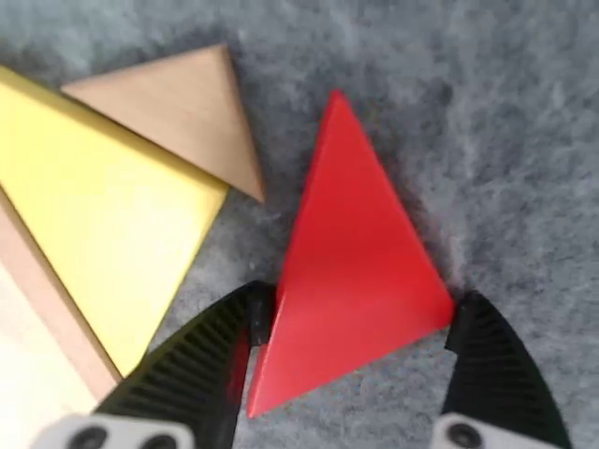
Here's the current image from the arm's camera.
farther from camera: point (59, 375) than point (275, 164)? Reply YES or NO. YES
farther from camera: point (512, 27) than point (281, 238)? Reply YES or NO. NO
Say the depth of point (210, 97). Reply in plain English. Along the camera's viewing axis, point (210, 97) is 3.6 inches out.
